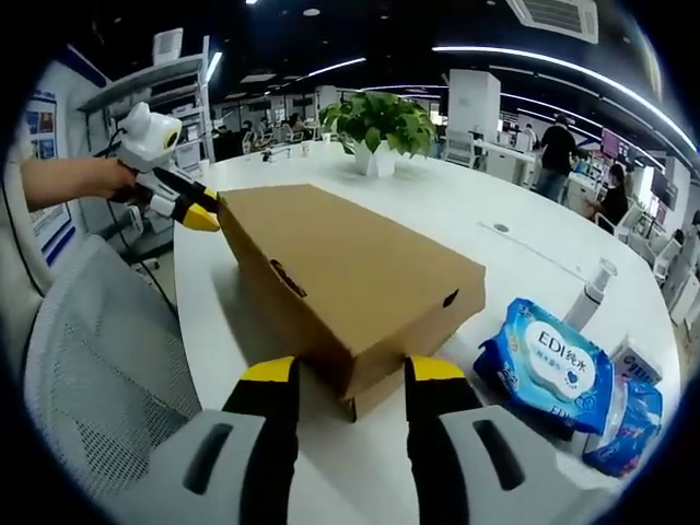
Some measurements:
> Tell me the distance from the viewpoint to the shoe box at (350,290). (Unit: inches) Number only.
4.7
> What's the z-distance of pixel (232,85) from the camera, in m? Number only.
4.523
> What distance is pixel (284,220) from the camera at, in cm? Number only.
19.1
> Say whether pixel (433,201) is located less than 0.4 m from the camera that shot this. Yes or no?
no
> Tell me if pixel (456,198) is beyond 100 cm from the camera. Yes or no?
no
